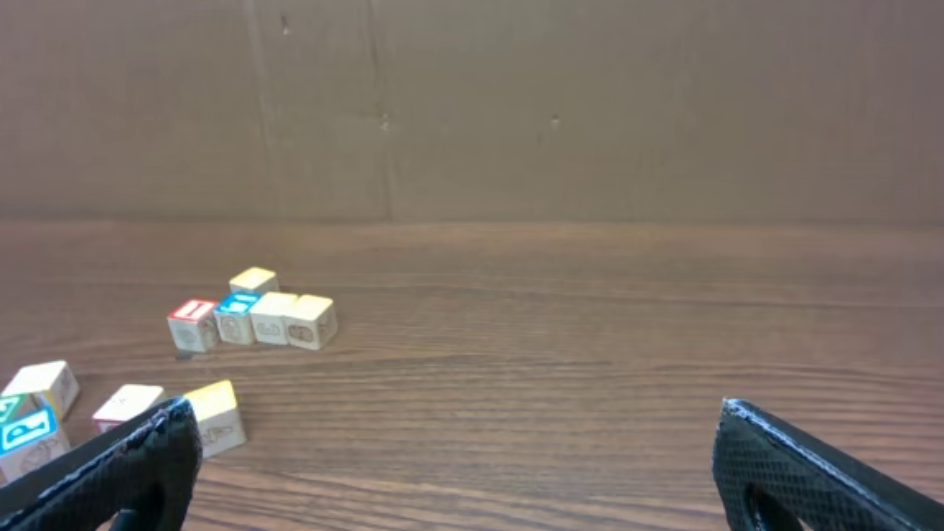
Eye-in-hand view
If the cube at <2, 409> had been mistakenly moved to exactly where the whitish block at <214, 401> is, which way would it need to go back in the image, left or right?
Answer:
Left.
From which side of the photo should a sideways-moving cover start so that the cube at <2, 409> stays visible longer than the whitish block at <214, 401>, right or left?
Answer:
Right.
